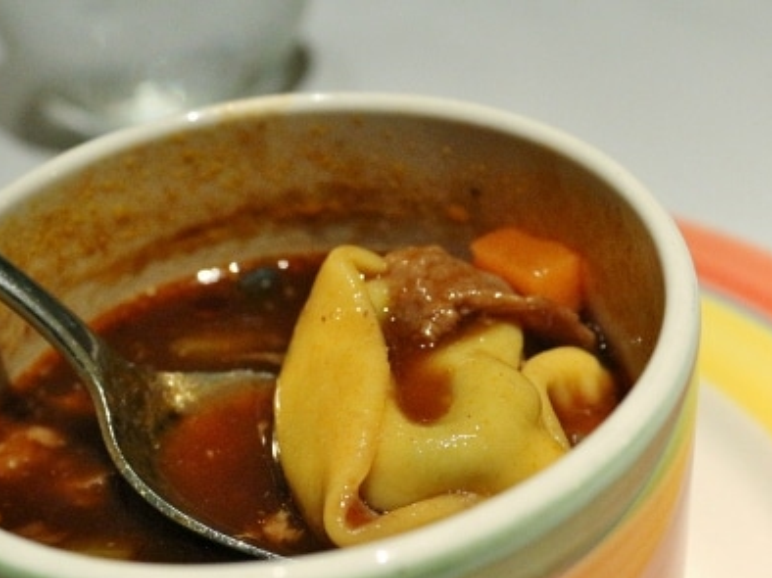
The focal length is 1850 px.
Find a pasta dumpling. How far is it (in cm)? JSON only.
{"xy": [400, 443], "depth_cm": 23.6}
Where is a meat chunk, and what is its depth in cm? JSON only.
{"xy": [463, 298], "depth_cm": 24.9}
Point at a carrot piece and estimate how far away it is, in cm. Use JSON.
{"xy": [531, 265], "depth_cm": 25.7}
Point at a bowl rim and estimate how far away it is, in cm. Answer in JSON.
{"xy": [310, 569], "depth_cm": 18.4}
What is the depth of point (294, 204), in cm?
28.2
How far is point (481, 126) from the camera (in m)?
0.254
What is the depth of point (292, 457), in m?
0.244
